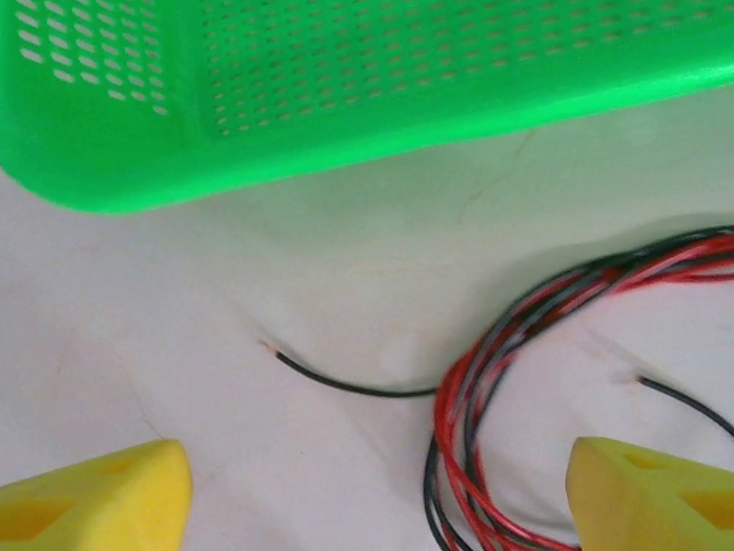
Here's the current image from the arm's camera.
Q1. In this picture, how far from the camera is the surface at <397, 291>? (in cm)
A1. 23.6 cm

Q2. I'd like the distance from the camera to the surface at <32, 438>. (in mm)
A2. 288 mm

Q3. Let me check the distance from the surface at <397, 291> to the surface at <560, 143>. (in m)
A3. 0.098 m

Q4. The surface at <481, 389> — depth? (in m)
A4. 0.224 m

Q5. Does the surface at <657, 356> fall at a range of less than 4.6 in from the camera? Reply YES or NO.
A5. NO

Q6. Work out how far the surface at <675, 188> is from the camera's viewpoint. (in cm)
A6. 20.7 cm

